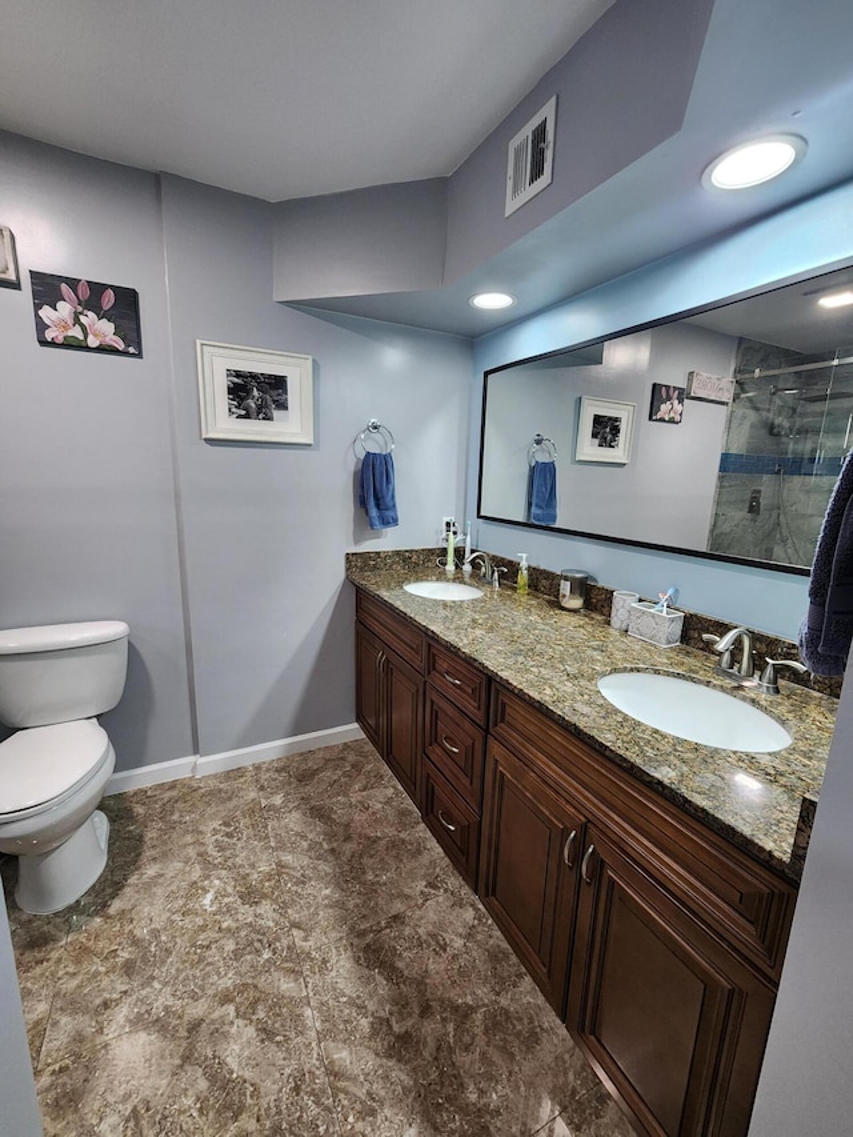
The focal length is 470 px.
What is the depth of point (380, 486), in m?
2.19
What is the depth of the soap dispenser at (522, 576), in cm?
206.1
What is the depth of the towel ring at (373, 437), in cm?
223.2
